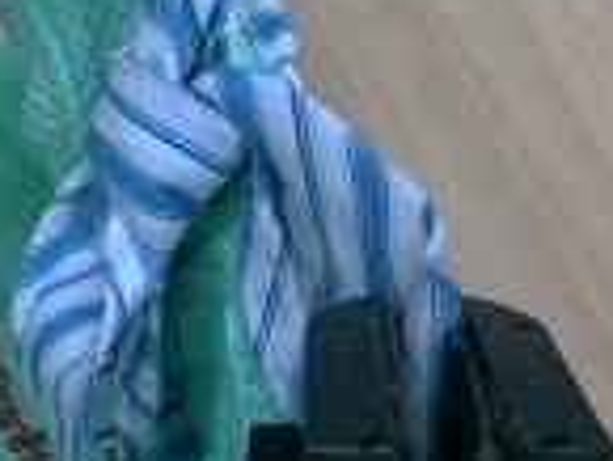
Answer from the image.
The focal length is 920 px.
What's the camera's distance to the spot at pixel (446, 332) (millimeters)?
88 millimeters from the camera.
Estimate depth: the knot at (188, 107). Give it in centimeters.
I'd estimate 10 centimeters.
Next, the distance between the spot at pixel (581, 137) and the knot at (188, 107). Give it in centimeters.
roughly 18 centimeters
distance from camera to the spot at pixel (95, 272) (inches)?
Its depth is about 4 inches.
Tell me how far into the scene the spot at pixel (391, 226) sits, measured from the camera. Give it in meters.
It's 0.09 meters away.
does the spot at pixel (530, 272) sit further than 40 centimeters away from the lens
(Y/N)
N
